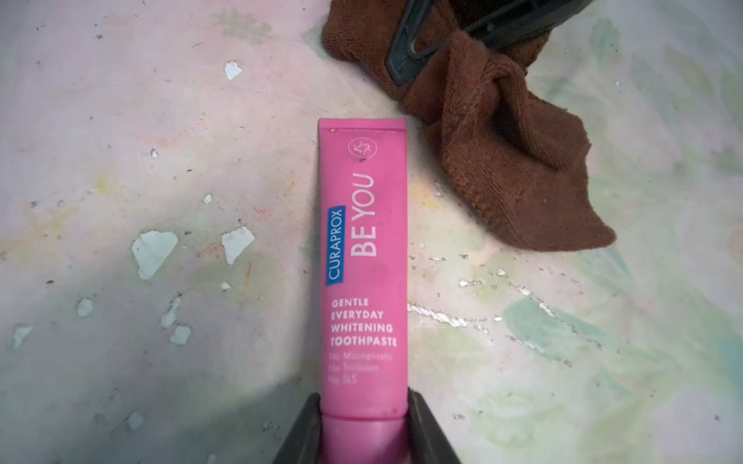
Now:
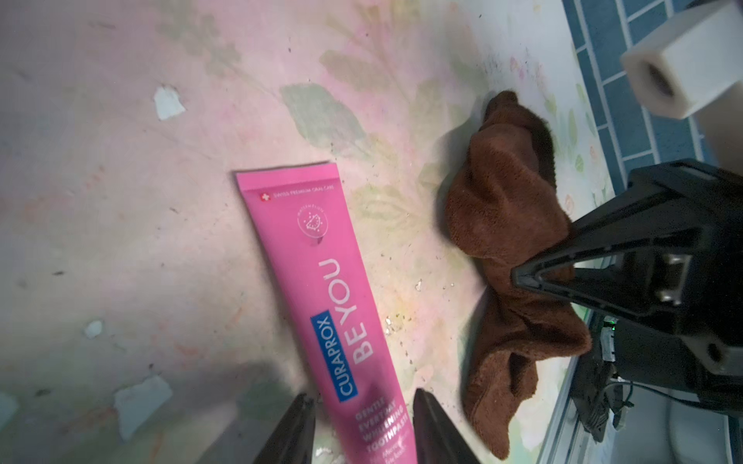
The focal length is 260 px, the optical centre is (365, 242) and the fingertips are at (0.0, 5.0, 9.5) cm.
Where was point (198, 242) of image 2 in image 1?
[259, 143]
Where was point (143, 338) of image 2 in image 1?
[233, 203]
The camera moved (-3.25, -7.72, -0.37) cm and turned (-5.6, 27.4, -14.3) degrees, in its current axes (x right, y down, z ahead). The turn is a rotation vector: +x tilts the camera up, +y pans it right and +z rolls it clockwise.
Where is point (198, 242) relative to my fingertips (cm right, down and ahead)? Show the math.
Match in image 1: (259, 143)
Lens distortion: small
With the camera's turn undone = (259, 143) rotated by (5.6, -27.4, 14.3) degrees = (100, 10)
Disparity in y = 10 − 242 = -232 px
Pixels from centre = 10 − 242 = -232 px
Depth = (focal length × move down − pixels from centre × move ahead) ÷ disparity = (260 × (-7.72) − (-232) × (-0.37)) ÷ (-232) = (-2007.2 − 85.84) ÷ (-232) = -2093.04 ÷ (-232) = 9.0 cm
Right of the camera = (x − centre x) × depth ÷ focal length = (198 − 365) × 9.0 ÷ 260 = -5.8 cm
Down from the camera = (y − centre y) × depth ÷ focal length = (242 − 242) × 9.0 ÷ 260 = 0.0 cm
Offset = (right, down, depth) − fingertips = (-5.8, 0.0, 9.0) − (0.0, 5.0, 9.5) = (-5.8, -5.0, -0.5) cm
Would closing now pinch that exact spot? no
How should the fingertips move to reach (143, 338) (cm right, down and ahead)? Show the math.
Match in image 1: (233, 203)
Lens distortion: small
With the camera's turn undone = (233, 203) rotated by (5.6, -27.4, 14.3) degrees = (25, 78)
Disparity in y = 78 − 338 = -260 px
Pixels from centre = 78 − 242 = -164 px
Depth = (focal length × move down − pixels from centre × move ahead) ÷ disparity = (260 × (-7.72) − (-164) × (-0.37)) ÷ (-260) = (-2007.2 − 60.68) ÷ (-260) = -2067.88 ÷ (-260) = 8.0 cm
Right of the camera ≈ -6.8 cm
Down from the camera ≈ 2.7 cm
Offset = (right, down, depth) − fingertips = (-6.8, 2.7, 8.0) − (0.0, 5.0, 9.5) = (-6.8, -2.3, -1.5) cm
Would closing now pinch that exact spot? no
